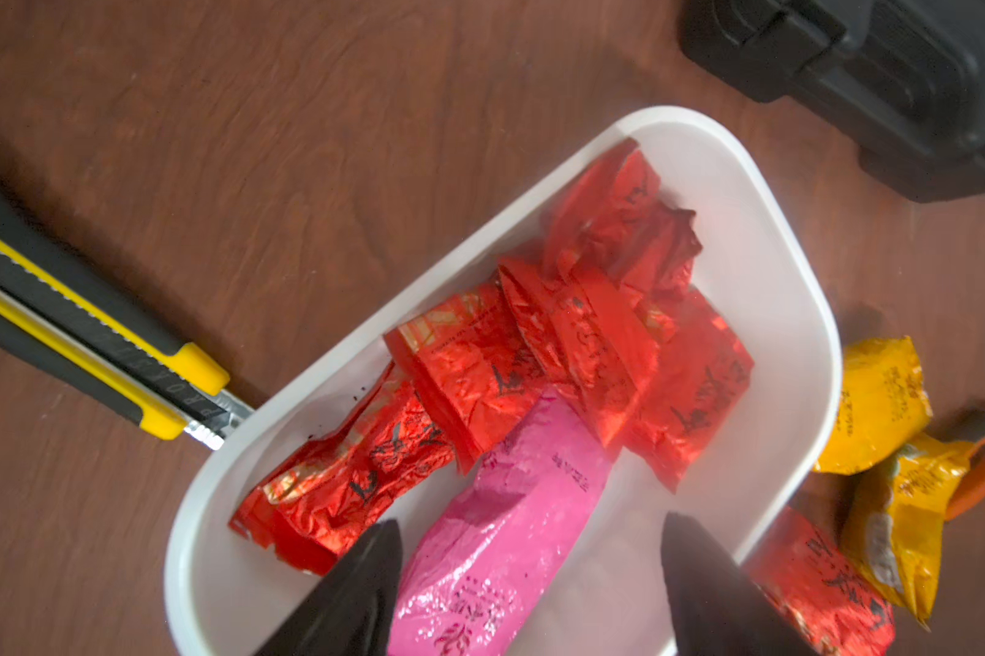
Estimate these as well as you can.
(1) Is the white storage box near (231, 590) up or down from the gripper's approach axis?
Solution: down
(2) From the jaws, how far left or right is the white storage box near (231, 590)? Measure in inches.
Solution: left: 3.8 in
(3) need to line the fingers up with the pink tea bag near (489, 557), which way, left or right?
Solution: left
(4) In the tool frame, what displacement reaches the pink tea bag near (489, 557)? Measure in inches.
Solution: left: 0.7 in, down: 2.8 in, forward: 1.6 in
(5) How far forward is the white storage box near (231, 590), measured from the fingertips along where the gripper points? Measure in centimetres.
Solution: about 1.4 cm
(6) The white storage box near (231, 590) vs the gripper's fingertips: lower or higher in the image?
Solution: lower
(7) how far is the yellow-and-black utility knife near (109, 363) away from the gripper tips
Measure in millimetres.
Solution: about 167 mm
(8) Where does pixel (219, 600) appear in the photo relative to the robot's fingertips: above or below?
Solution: below
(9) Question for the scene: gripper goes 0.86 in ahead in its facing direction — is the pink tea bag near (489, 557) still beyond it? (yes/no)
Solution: yes
